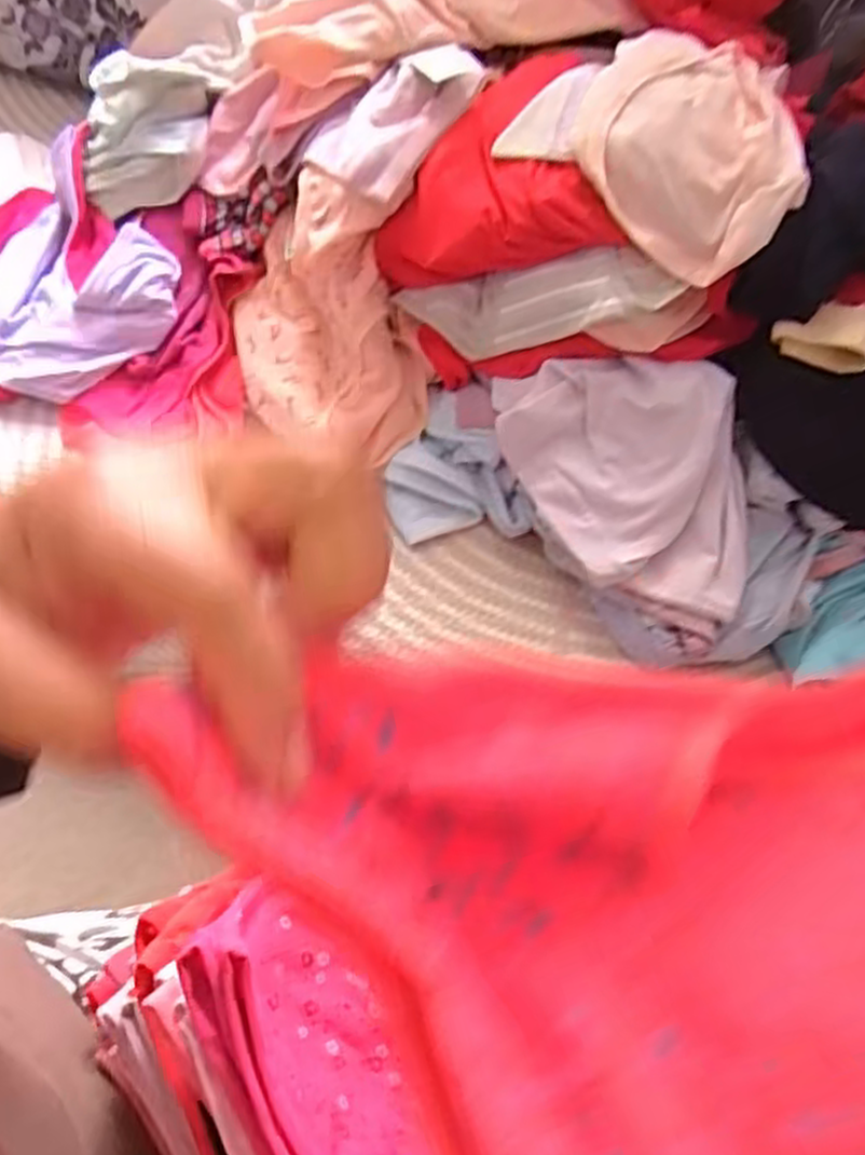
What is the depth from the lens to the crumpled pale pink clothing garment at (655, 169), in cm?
55.6
